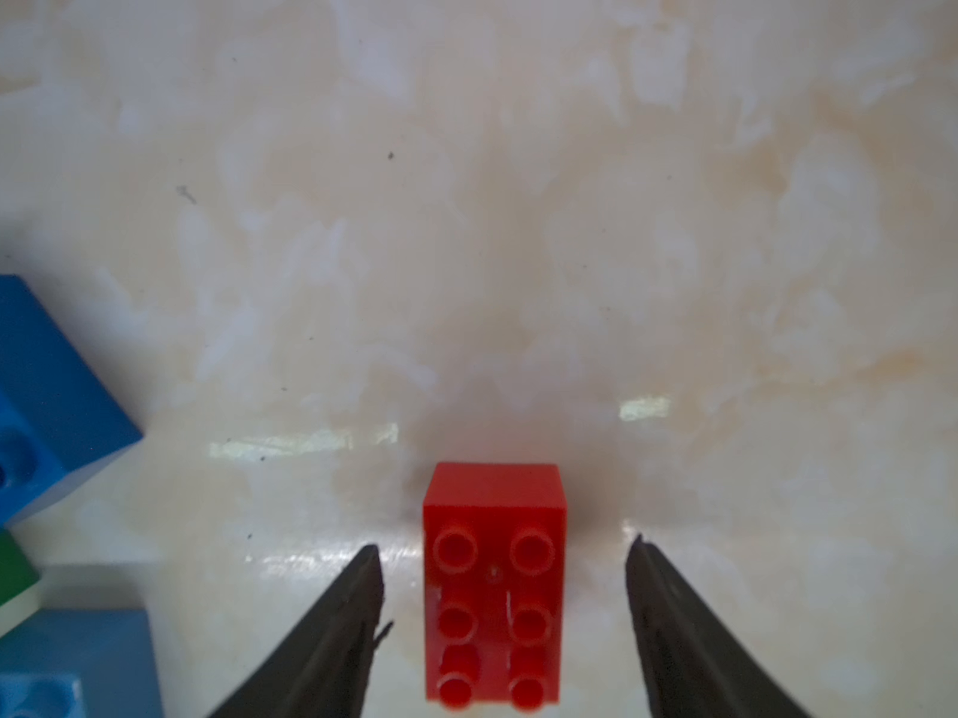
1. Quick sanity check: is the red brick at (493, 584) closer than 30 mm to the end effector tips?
Yes
